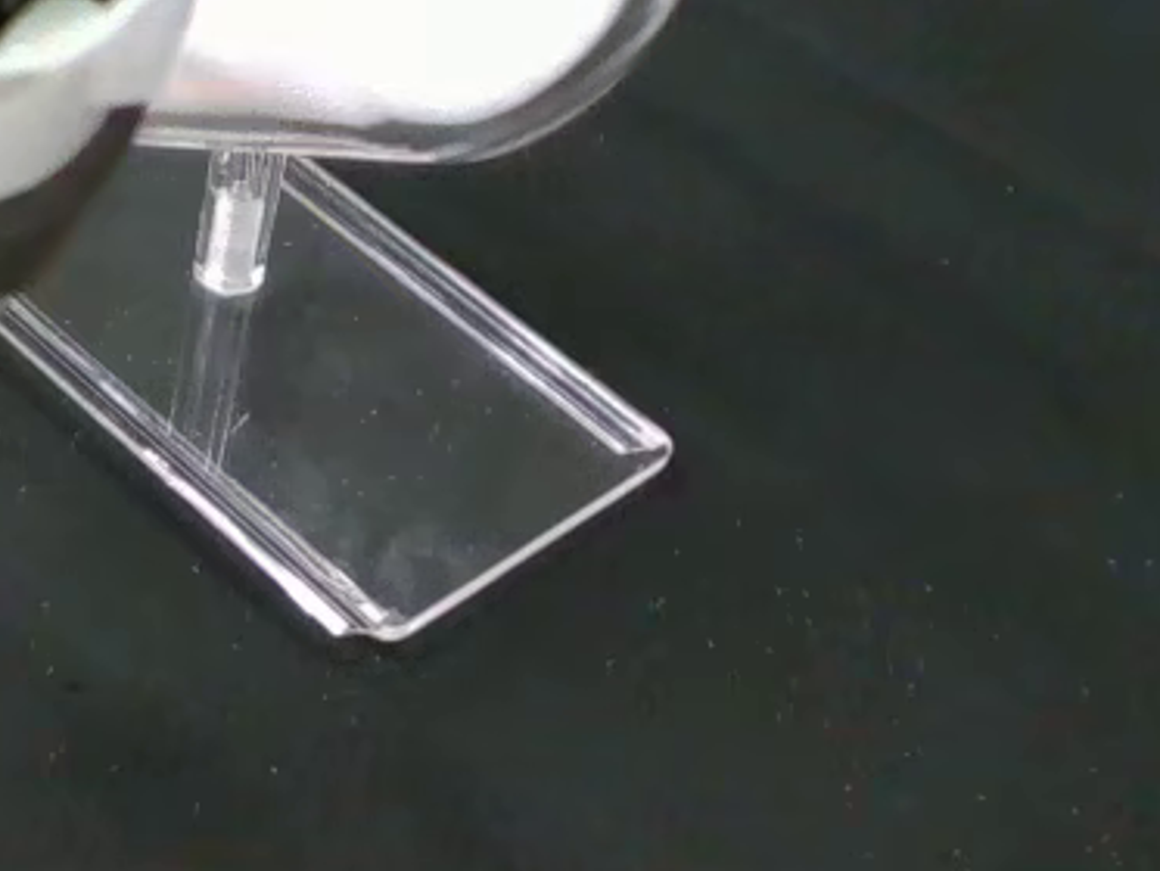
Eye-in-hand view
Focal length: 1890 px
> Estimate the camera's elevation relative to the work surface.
The camera is at 0.278 m.
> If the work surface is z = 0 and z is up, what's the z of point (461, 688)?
It's 0.000 m up.
